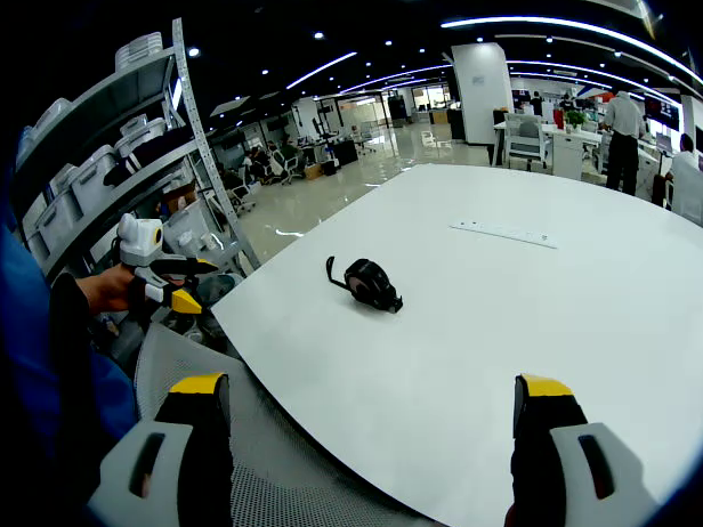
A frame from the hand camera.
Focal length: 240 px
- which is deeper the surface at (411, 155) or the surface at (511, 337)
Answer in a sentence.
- Of the pair the surface at (411, 155) and the surface at (511, 337), the one farther out is the surface at (411, 155).
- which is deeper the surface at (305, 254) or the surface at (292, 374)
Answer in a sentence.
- Of the pair the surface at (305, 254) and the surface at (292, 374), the one farther out is the surface at (305, 254).
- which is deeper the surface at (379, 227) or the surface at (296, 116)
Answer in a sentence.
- Of the pair the surface at (379, 227) and the surface at (296, 116), the one farther out is the surface at (296, 116).
